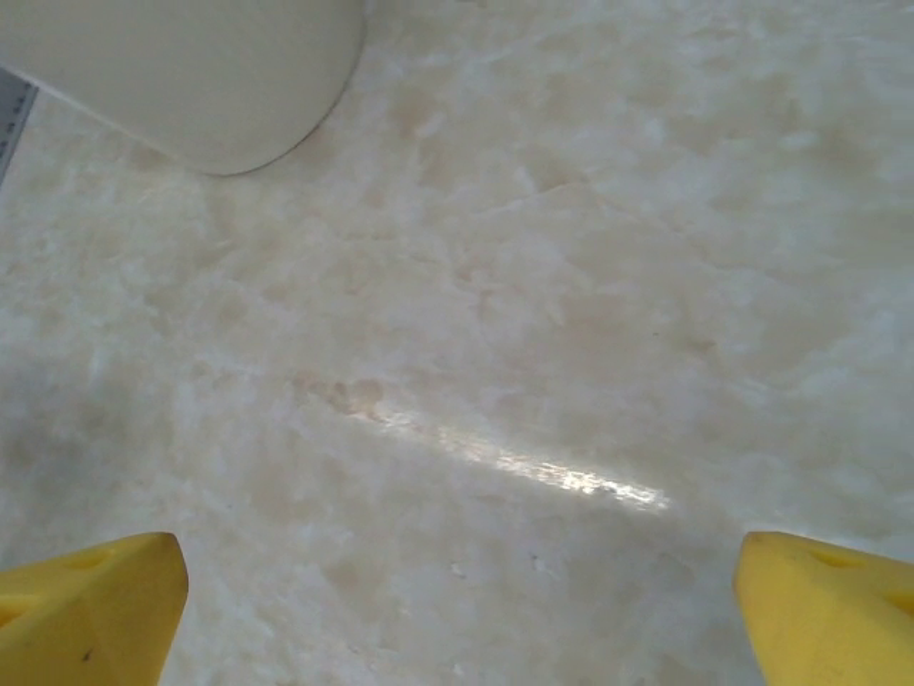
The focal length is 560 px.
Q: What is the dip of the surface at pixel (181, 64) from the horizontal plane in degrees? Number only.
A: 84
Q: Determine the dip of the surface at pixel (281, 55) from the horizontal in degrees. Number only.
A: 86
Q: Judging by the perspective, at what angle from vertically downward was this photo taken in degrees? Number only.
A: 25
